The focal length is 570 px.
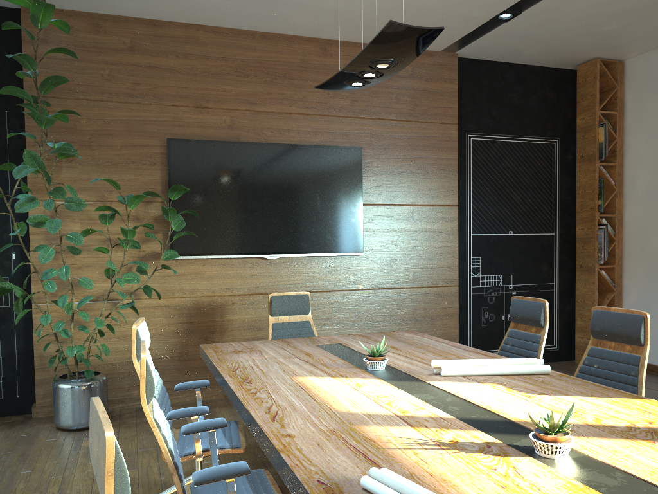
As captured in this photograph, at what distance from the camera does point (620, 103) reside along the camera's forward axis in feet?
22.5

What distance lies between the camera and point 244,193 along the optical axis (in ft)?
18.8

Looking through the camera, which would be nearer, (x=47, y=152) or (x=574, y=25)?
(x=47, y=152)

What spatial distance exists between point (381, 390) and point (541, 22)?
15.0 ft

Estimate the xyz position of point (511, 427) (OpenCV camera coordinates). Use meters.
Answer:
(0.73, 0.61, 2.27)

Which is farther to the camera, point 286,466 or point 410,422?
point 410,422

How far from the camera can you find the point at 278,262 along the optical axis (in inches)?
234

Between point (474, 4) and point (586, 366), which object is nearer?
point (586, 366)

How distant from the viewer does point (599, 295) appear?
23.3 feet

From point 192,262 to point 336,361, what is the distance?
2584 millimetres

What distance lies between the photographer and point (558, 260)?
285 inches

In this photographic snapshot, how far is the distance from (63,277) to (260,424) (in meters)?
2.83

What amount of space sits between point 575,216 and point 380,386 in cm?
541

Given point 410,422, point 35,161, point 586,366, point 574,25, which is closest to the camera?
point 410,422

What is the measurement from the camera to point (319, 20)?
18.1 ft

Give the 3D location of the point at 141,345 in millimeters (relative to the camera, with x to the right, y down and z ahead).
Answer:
(-783, 300, 2380)

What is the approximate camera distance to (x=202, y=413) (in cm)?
297

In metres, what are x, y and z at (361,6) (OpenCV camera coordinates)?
(0.30, -2.44, 5.21)

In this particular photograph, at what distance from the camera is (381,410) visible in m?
2.52

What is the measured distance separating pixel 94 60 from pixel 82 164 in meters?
0.97

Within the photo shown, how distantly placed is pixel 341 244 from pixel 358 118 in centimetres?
138

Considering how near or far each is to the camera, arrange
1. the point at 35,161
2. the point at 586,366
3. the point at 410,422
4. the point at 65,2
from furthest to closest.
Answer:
1. the point at 65,2
2. the point at 35,161
3. the point at 586,366
4. the point at 410,422

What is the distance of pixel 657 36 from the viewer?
6.10m
